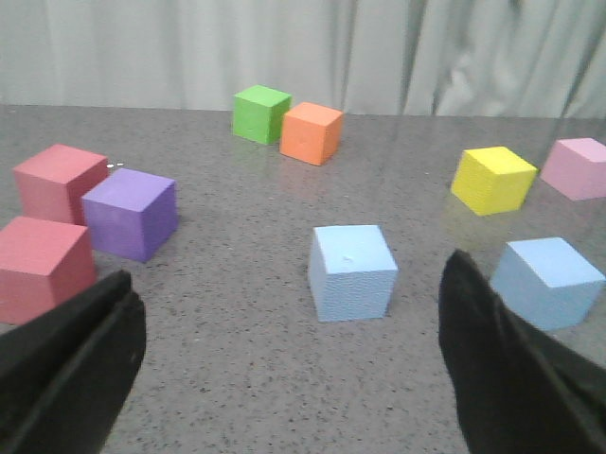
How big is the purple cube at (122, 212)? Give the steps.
Actual size ≈ 9.3 cm
Edge pixels: (82, 203), (176, 224)
Apparent size = √((176 − 82)² + (224 − 203)²) = 96 px
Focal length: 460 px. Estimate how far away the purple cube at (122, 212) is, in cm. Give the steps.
Depth = focal length × actual size ÷ apparent size = 460 × 9.3 ÷ 96 = 44.6 cm
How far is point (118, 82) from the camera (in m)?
0.705
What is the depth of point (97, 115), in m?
0.693
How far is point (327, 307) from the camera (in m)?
0.393
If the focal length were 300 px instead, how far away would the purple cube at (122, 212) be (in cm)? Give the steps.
Depth = focal length × actual size ÷ apparent size = 300 × 9.3 ÷ 96 = 29.1 cm
